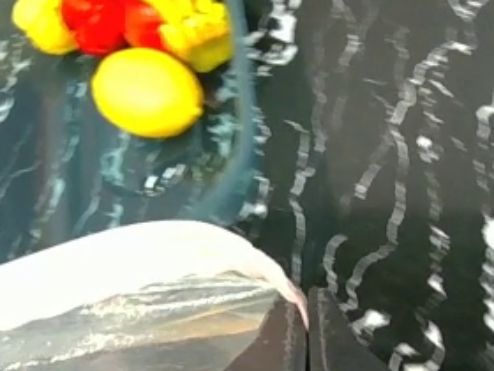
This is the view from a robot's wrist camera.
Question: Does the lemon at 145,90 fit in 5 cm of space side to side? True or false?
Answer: false

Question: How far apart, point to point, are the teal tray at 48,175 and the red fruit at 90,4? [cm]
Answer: 15.1 cm

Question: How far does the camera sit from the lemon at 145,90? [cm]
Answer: 51.4 cm

